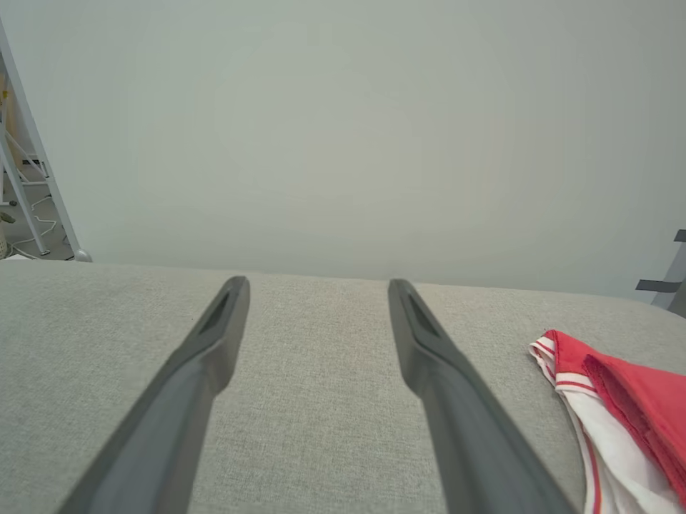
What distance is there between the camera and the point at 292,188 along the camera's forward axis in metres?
0.62

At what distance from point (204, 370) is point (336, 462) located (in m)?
0.20

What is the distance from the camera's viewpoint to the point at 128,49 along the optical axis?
0.55 m

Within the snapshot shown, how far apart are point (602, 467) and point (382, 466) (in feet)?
0.47

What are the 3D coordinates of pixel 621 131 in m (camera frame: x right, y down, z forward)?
(0.383, -0.174, 0.514)

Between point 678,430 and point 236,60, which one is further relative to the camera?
point 236,60

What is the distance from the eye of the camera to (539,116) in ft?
1.71

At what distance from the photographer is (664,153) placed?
518 millimetres

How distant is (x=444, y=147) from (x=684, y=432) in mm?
434

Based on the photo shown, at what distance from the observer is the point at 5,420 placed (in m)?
0.24

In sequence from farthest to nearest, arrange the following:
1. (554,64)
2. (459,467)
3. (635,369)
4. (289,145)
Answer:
(289,145) → (554,64) → (635,369) → (459,467)

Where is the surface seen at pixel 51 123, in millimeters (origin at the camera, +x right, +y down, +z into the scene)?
(-595, -275, 644)

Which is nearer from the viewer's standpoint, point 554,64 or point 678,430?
point 678,430

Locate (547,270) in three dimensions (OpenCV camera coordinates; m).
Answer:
(0.340, 0.023, 0.623)

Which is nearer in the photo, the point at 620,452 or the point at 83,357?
the point at 620,452

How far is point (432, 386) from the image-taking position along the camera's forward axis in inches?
3.10

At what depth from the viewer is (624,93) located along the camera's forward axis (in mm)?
492

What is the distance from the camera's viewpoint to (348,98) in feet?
1.78

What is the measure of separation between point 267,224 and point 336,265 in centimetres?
15.4

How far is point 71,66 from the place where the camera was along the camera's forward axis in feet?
1.91

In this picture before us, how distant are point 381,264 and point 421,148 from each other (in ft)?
0.71

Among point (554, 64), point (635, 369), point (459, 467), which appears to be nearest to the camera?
point (459, 467)

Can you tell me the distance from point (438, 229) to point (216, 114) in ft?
1.41
